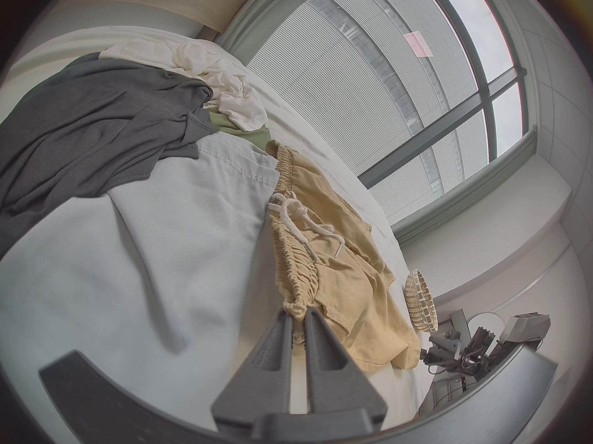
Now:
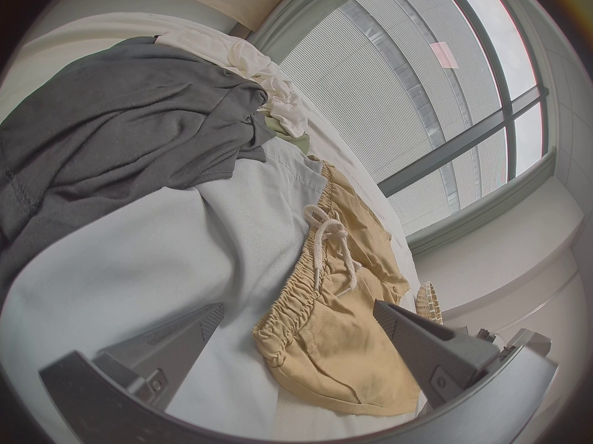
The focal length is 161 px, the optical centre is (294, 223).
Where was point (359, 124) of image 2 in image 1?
[333, 118]
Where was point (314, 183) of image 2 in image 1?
[261, 176]
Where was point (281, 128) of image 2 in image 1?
[230, 123]
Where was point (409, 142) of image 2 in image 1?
[386, 132]
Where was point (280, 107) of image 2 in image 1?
[229, 101]
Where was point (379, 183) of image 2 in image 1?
[359, 176]
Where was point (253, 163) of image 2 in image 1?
[179, 161]
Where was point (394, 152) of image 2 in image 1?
[371, 142]
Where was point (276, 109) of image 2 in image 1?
[224, 104]
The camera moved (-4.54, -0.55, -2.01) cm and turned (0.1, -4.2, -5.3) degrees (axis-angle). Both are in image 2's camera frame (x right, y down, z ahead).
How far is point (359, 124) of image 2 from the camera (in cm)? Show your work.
In image 1: (333, 118)
Lens distortion: too large to triangulate
Depth ≈ 105.1 cm
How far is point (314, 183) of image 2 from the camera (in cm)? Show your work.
In image 1: (261, 176)
Lens distortion: small
Without the rotation = (261, 176) rotated by (-0.1, 4.2, 5.3) degrees = (278, 175)
Disparity in x = 278 − 314 = -36 px
Pixels from centre = 278 − 294 = -16 px
Depth = (focal length × move right − pixels from centre × move ahead) / disparity = (161 × (-4.54) − (-16) × (-2.01)) / (-36) = (-730.94 − 32.16) / (-36) = -763.1 / (-36) = 21.2 cm
